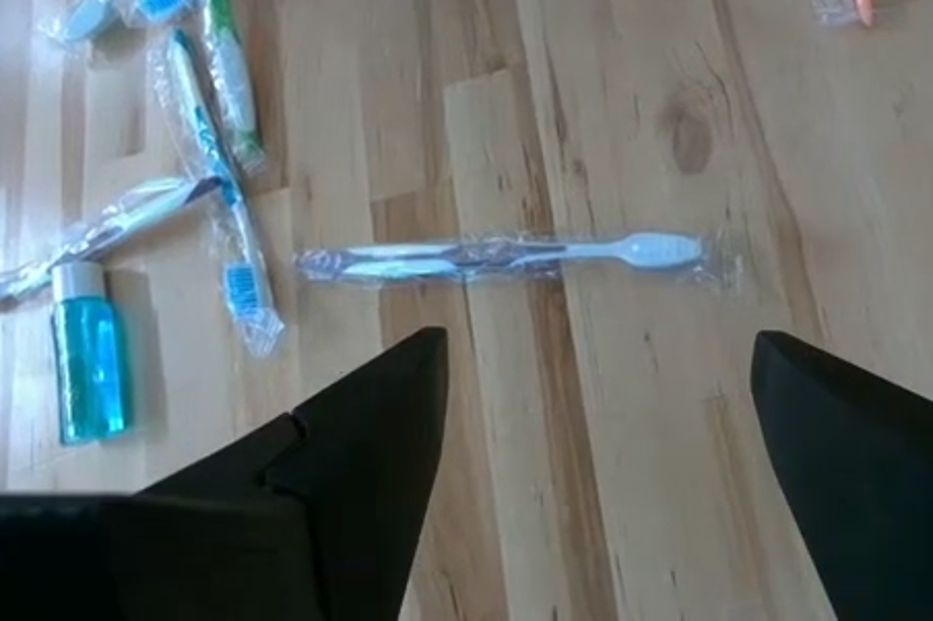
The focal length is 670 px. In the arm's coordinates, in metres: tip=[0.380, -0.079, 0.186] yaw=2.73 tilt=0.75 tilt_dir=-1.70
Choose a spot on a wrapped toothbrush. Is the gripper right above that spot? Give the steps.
Wrapped toothbrush: pixel (498, 258)
Going straight down, the gripper lands at: (681, 452)
Gap right in the image ≈ -0.073 m
Gap up in the image ≈ 0.084 m
Image right, in the arm's axes = (cos(yaw), sin(yaw)) = (cos(2.73), sin(2.73)) = (-0.916, 0.400)
Image up, in the arm's axes = (-sin(yaw), cos(yaw)) = (-0.400, -0.916)
Move = gap right * image right + gap up * image up = -0.073 * (-0.916, 0.400) + 0.084 * (-0.400, -0.916) = (0.033, -0.106) m
Goal = tip + move = (0.380, -0.079) + (0.033, -0.106) = (0.413, -0.185) m
Length of the move = sqrt(0.033^2 + (-0.106)^2) = 0.111 m
Lined up (within 0.02 m)? 0.111 >= 0.02, so no
